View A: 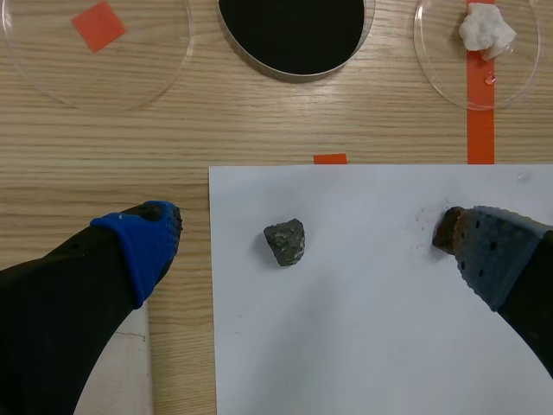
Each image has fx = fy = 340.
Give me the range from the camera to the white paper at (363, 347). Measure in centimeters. around 20.5 cm
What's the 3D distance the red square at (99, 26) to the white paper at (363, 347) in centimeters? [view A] around 22.9 cm
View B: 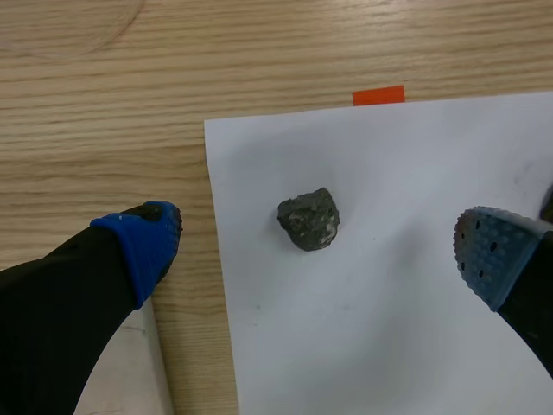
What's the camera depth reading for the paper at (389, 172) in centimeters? around 13.8 cm
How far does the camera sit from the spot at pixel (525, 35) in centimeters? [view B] around 12.4 cm
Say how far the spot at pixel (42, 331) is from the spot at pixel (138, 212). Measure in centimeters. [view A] around 4.6 cm
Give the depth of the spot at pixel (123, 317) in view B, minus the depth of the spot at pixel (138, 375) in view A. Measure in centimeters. -8.1 cm
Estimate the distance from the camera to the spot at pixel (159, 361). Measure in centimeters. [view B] around 15.7 cm
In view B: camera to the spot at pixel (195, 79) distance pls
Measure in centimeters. around 13.2 cm
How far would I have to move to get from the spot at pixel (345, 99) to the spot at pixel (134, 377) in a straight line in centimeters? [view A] around 18.7 cm
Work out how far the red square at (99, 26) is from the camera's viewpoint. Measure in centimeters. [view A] around 17.2 cm
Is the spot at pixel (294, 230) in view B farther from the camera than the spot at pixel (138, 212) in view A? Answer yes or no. yes
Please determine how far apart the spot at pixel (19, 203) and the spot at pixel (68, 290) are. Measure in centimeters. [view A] around 13.5 cm
